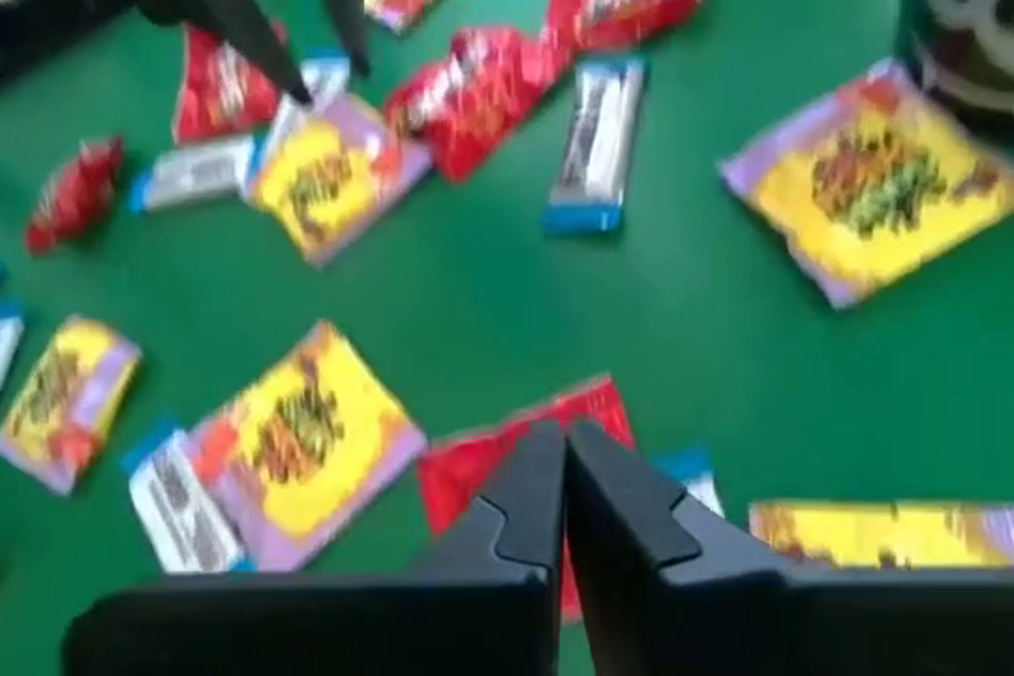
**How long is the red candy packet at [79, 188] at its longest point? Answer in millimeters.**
85 mm

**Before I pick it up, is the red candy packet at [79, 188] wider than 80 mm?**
no

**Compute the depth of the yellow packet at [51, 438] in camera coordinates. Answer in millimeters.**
299 mm

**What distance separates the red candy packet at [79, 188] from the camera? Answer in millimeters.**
359 mm

